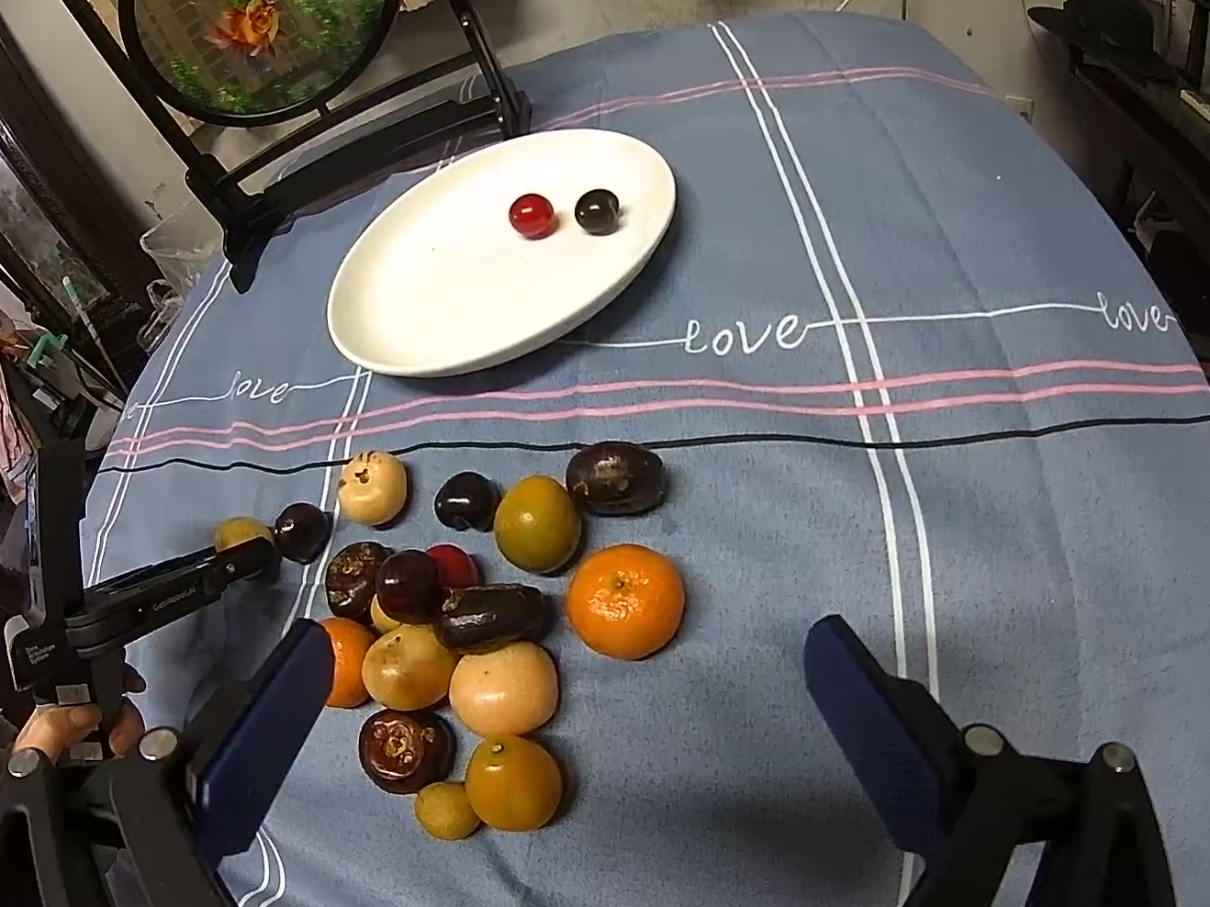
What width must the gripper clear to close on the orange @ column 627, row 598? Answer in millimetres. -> Roughly 45 mm.
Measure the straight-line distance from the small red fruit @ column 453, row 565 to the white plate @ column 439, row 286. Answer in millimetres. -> It comes to 224 mm.
